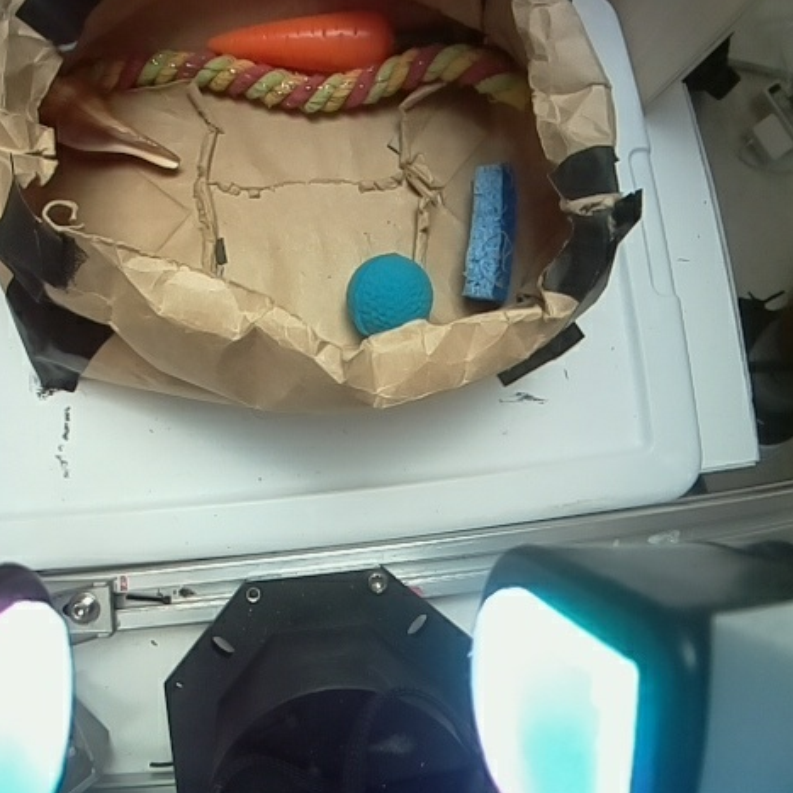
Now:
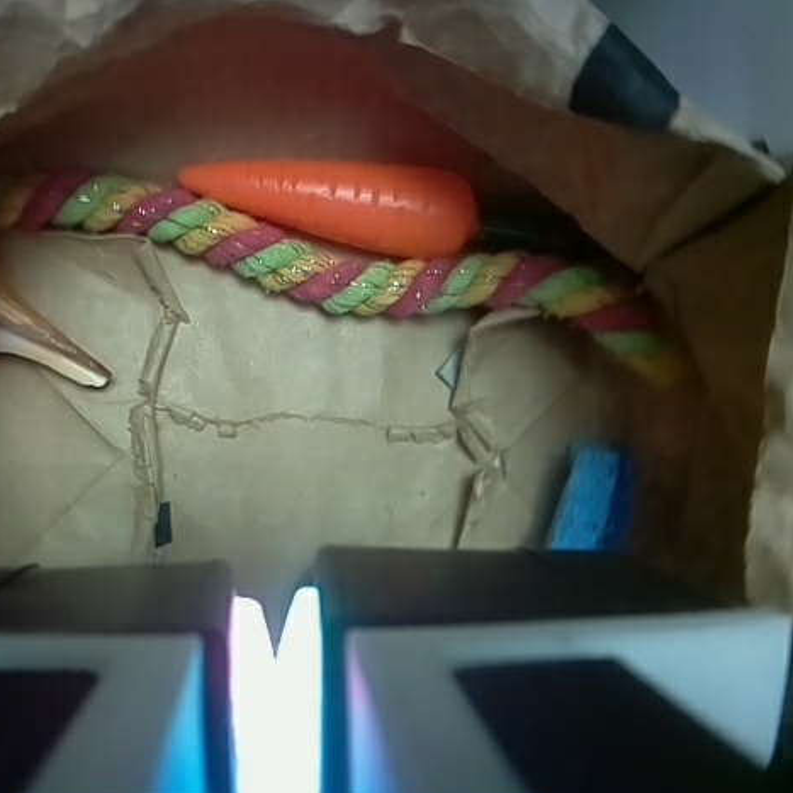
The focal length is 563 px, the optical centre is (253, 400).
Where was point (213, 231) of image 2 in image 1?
[231, 71]
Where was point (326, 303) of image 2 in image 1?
[306, 105]
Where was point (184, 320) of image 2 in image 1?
[220, 132]
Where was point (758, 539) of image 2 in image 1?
[541, 121]
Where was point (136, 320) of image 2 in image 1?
[192, 133]
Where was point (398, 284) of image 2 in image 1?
[347, 82]
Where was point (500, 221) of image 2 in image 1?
[407, 36]
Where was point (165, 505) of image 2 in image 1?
[220, 239]
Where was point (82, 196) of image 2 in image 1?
[153, 61]
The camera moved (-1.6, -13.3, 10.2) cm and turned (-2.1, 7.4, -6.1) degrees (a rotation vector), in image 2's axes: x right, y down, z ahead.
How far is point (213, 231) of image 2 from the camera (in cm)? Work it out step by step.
Match in image 1: (231, 71)
Lens distortion: too large to triangulate
Estimated depth ≈ 17.7 cm
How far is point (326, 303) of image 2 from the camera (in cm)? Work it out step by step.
Match in image 1: (306, 105)
Lens distortion: small
Without the rotation = (306, 105) rotated by (2.1, -7.4, 6.1) degrees = (266, 84)
Parallax in y = 84 − 303 = -219 px
Pixels from centre = 84 − 400 = -316 px
Depth = (focal length × move down − pixels from centre × move ahead) / parallax = (563 × (-13.3) − (-316) × 10.2) / (-219) = (-7487.9 − (-3223.2)) / (-219) = -4264.7 / (-219) = 19.5 cm
